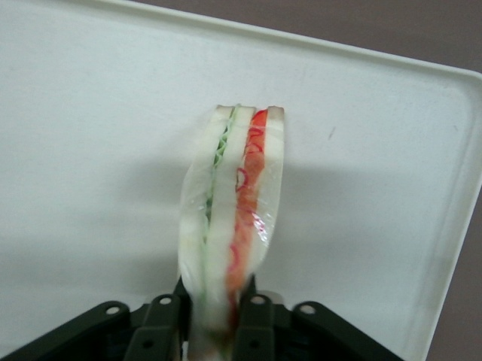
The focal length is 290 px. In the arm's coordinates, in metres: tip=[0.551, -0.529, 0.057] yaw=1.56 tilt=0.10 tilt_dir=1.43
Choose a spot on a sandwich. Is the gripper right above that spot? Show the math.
Sandwich: pixel (232, 217)
Spot straight below the gripper: (221, 277)
Gap right in the image ≈ 0.006 m
Gap up in the image ≈ 0.042 m
Image right, in the arm's axes = (cos(yaw), sin(yaw)) = (cos(1.56), sin(1.56)) = (0.011, 1.000)
Image up, in the arm's axes = (-sin(yaw), cos(yaw)) = (-1.000, 0.011)
Move = gap right * image right + gap up * image up = 0.006 * (0.011, 1.000) + 0.042 * (-1.000, 0.011) = (-0.042, 0.006) m
Goal = tip + move = (0.551, -0.529) + (-0.042, 0.006) = (0.509, -0.523) m
Length of the move = sqrt((-0.042)^2 + 0.006^2) = 0.042 m
Lined up (within 0.02 m)? 0.042 >= 0.02, so no
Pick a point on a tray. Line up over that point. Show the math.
Tray: pixel (392, 172)
Spot straight below the gripper: (221, 277)
Gap right in the image ≈ 0.128 m
Gap up in the image ≈ 0.050 m
Image right, in the arm's axes = (cos(yaw), sin(yaw)) = (cos(1.56), sin(1.56)) = (0.011, 1.000)
Image up, in the arm's axes = (-sin(yaw), cos(yaw)) = (-1.000, 0.011)
Move = gap right * image right + gap up * image up = 0.128 * (0.011, 1.000) + 0.050 * (-1.000, 0.011) = (-0.049, 0.129) m
Goal = tip + move = (0.551, -0.529) + (-0.049, 0.129) = (0.502, -0.400) m
Length of the move = sqrt((-0.049)^2 + 0.129^2) = 0.138 m
Already lined up (within 0.02 m)? 0.138 >= 0.02, so no
